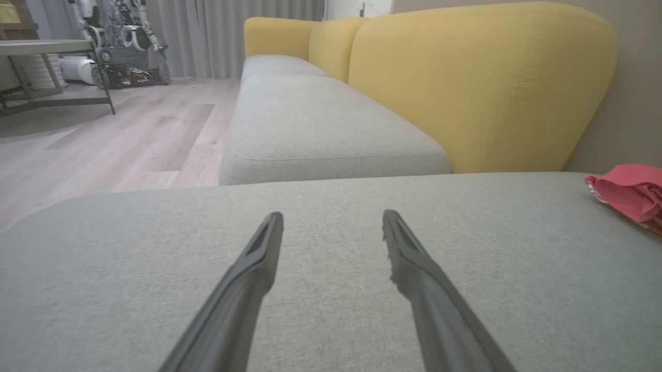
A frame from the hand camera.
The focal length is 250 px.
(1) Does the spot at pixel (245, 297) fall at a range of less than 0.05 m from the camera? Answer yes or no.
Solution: No.
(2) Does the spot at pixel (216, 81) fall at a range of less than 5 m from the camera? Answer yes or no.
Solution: Yes.
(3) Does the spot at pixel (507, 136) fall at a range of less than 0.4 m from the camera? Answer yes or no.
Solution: No.
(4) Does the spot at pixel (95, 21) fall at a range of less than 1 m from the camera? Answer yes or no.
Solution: No.
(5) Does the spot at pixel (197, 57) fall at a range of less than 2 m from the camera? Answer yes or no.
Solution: No.
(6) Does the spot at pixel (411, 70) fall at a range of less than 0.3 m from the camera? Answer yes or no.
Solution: No.
